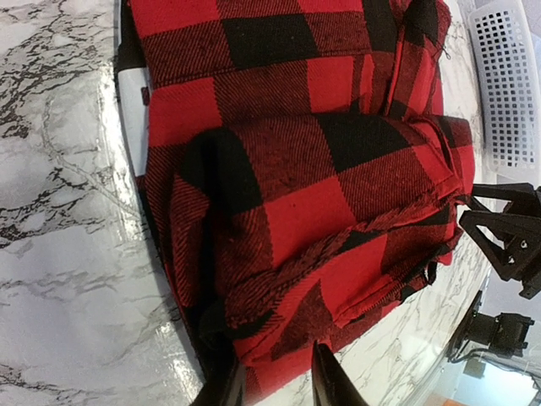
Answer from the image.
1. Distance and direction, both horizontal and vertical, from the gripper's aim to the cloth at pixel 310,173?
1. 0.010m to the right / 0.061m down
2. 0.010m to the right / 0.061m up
2.
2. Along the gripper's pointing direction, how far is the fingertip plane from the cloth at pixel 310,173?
0.020m
